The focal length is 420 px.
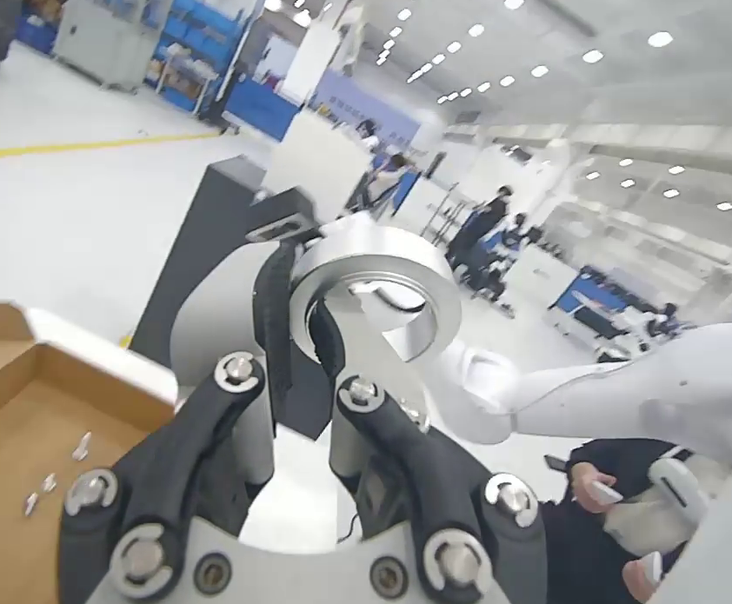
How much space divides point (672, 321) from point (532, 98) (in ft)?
13.820

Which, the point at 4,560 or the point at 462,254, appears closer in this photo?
the point at 4,560

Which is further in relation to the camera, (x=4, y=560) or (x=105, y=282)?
(x=105, y=282)

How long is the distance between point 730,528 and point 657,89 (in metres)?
8.098

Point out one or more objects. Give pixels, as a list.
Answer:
- large silver ring [366,255]

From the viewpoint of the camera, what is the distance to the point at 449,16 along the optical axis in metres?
6.894

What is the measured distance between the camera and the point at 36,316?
23.56 inches

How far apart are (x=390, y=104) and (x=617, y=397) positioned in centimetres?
741.2

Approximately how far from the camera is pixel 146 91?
5776 millimetres

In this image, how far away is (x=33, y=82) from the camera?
11.685 ft

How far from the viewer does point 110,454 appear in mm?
499

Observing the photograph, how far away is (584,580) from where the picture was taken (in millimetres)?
1050

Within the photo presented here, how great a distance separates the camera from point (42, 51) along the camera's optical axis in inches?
178.19

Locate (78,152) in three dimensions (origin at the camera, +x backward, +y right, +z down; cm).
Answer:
(-289.4, -225.1, -118.2)

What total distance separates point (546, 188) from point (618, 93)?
1.889m

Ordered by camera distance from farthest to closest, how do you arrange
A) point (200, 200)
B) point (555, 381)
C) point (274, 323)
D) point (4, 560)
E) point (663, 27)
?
point (663, 27) > point (200, 200) > point (555, 381) > point (4, 560) > point (274, 323)

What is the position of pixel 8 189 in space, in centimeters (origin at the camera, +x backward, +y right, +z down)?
(-199.4, -200.4, -63.5)

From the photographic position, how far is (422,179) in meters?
6.997
